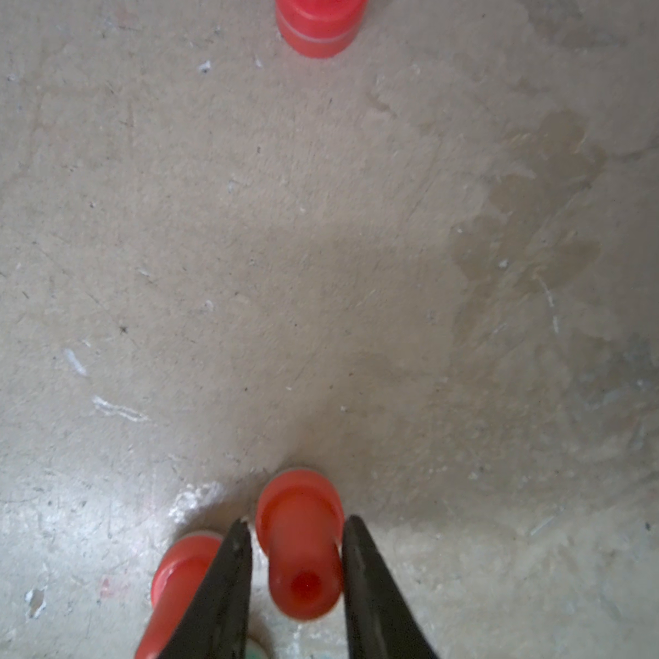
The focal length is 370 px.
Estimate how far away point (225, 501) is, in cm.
11.9
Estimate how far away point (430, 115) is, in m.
0.115
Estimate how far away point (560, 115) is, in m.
0.117
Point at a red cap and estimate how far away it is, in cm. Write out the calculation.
Location: (316, 23)
Edges: (278, 29), (358, 29)
Span in pixels = 358 − 278 = 80 px
Physical span ≈ 2.3 cm
Depth = focal length × physical span / span in pixels = 370 × 2.3 / 80 = 10.6 cm
